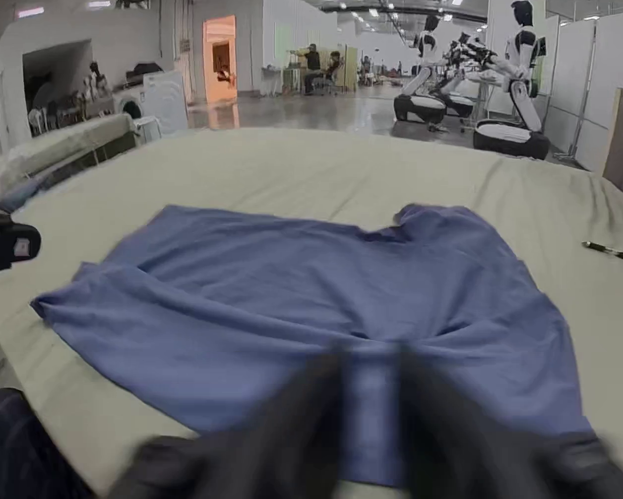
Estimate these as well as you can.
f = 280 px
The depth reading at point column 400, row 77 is 6.13 m.
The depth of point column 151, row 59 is 5.66 m.
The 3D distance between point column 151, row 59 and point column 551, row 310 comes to 8.68 m.
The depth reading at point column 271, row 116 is 4.21 m.
